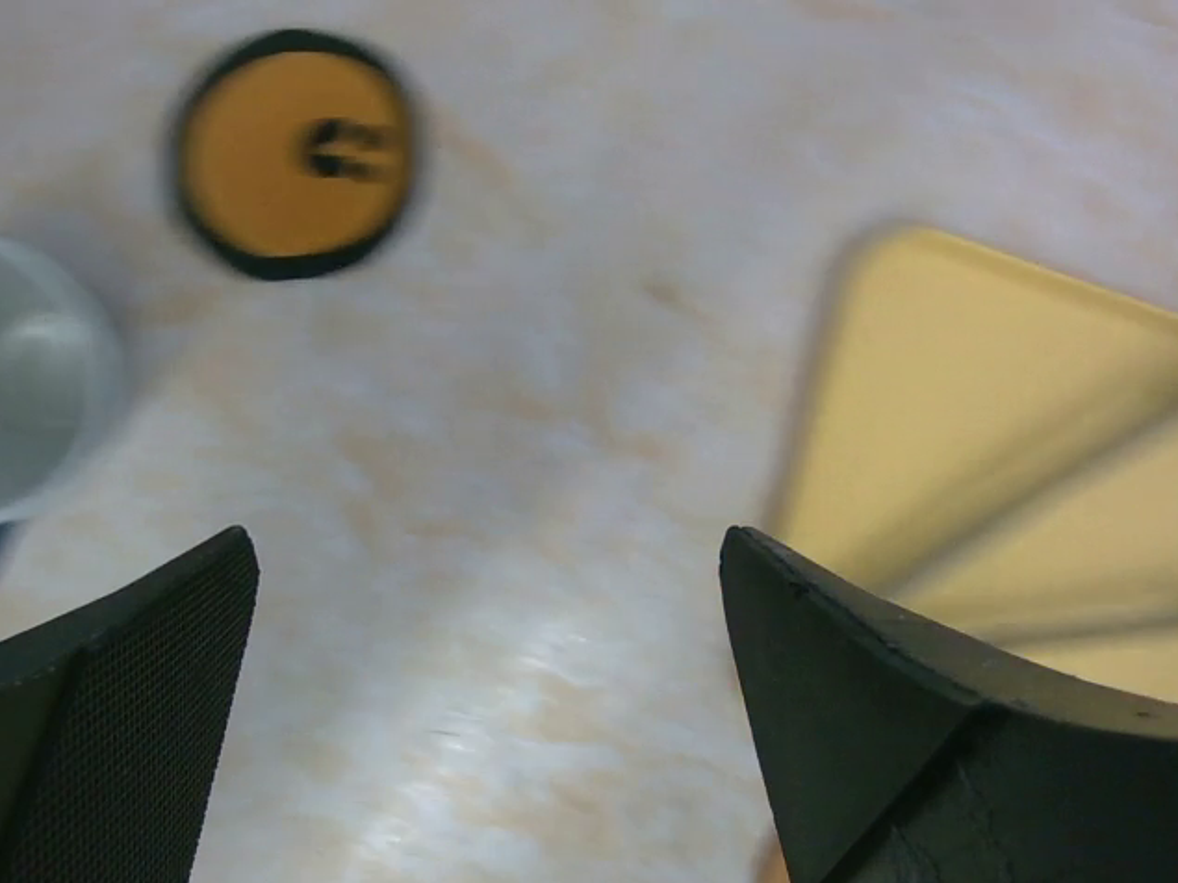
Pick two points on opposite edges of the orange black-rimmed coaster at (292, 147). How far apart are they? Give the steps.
Actual span ≈ 8.4 cm
Edge pixels: (171, 154), (416, 154)
Span in the image = 416 - 171 = 245 px
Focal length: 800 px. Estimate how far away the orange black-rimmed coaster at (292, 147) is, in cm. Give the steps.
Depth = focal length · actual span / span in the image = 800 · 8.4 / 245 = 27.4 cm
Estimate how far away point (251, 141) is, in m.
0.275
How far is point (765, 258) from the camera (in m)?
0.323
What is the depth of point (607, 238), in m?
0.308
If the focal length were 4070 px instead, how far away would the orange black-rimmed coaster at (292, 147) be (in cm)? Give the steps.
Depth = focal length · actual span / span in the image = 4070 · 8.4 / 245 = 139.5 cm
